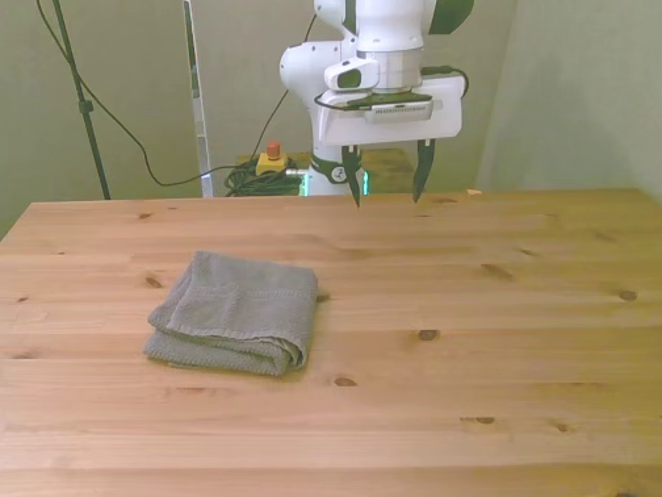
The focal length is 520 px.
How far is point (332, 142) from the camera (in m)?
0.728
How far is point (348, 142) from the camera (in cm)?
72.8
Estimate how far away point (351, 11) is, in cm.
69.2
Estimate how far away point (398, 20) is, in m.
0.633
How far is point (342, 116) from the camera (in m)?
0.714
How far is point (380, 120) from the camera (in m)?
0.713
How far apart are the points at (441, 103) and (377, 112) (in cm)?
8.7
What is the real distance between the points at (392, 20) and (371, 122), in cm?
13.5
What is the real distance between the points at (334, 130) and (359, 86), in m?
0.071
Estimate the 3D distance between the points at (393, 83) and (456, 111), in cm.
10.7
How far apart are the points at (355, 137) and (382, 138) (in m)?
0.039
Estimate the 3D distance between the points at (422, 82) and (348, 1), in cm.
14.5
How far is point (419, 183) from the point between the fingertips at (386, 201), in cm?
5.5
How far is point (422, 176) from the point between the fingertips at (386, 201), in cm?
6.4
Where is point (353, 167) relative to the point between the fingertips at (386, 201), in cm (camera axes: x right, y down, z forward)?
-5.6, -4.7, -3.5
